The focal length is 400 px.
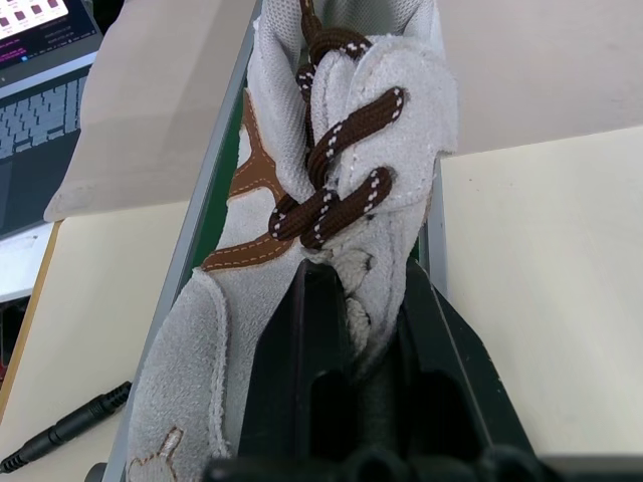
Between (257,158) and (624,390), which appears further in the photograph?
(624,390)

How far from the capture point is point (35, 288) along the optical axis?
22.4cm

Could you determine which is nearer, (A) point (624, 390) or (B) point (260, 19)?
(B) point (260, 19)

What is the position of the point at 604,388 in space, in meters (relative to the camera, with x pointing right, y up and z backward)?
(0.114, -0.059, -0.155)

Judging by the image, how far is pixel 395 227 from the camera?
0.072 metres

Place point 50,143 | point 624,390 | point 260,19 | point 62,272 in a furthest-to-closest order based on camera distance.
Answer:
point 50,143 → point 62,272 → point 624,390 → point 260,19

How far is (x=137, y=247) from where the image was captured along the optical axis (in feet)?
0.750

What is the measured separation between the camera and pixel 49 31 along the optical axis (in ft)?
1.505

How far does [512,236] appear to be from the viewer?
19.6 centimetres

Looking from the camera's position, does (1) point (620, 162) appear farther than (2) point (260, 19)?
Yes

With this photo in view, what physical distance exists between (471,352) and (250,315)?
0.162 feet

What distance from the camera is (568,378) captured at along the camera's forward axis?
15.9 cm

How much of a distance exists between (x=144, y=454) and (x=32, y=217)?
1.158 ft

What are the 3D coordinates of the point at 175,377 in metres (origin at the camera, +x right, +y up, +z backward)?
(-0.031, -0.029, -0.083)

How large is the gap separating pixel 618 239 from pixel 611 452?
0.319 ft

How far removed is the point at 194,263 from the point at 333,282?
0.068 m

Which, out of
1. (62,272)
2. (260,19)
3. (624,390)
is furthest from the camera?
(62,272)

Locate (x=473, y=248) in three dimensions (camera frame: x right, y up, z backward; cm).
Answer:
(7.7, -0.3, -19.7)

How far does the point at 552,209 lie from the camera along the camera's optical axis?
0.201m

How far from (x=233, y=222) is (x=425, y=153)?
5.9cm

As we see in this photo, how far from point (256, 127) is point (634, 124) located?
0.231 m

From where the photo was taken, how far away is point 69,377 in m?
0.191

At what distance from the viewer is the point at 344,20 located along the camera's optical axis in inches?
3.86
